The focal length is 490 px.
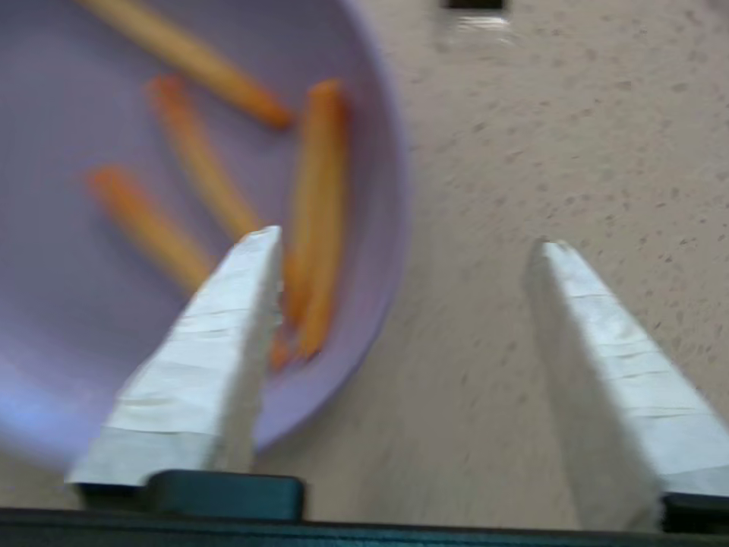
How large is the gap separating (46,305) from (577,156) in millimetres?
205

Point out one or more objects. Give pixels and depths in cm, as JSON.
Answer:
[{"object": "lilac plate", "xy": [21, 227], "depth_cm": 18.2}]

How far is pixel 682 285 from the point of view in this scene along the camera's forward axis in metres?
0.180

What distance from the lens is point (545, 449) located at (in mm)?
199

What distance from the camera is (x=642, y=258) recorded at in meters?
0.178

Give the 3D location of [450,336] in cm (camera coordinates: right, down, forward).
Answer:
(3.3, 2.4, 18.7)

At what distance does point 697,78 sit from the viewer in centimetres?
16.4

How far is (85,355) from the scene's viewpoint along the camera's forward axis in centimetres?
19.1

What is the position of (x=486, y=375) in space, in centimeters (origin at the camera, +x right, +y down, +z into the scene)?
(4.8, 4.0, 19.1)

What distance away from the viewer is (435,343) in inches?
7.41

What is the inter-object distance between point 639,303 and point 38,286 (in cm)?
22.9

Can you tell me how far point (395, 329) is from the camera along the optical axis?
18.7 centimetres

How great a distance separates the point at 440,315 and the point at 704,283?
0.321 feet

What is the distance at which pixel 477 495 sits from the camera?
205 millimetres

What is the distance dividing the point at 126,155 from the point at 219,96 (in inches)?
1.63
